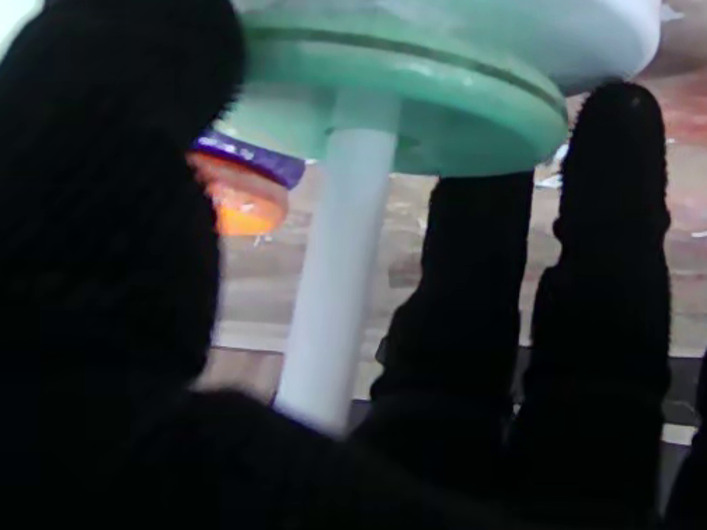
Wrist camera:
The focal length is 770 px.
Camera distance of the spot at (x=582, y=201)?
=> 12.6cm
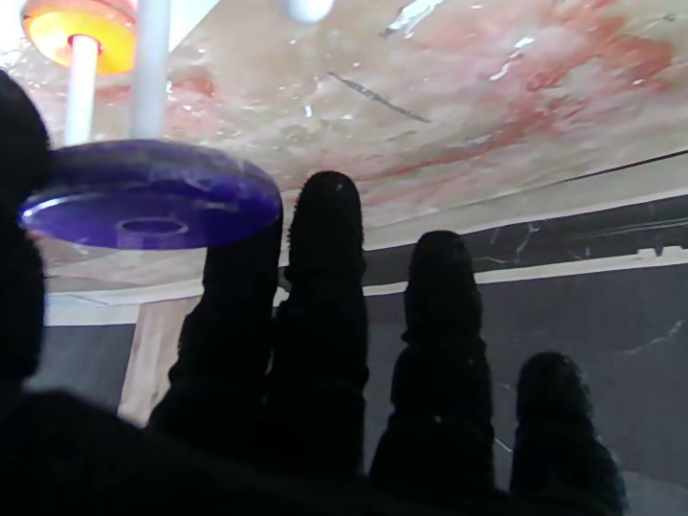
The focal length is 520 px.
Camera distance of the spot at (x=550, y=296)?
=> 51.4cm
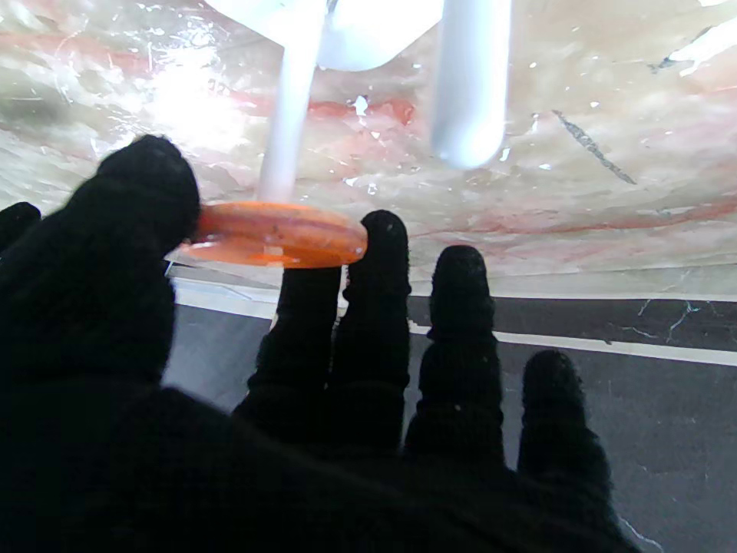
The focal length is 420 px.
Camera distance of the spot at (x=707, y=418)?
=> 38.1cm
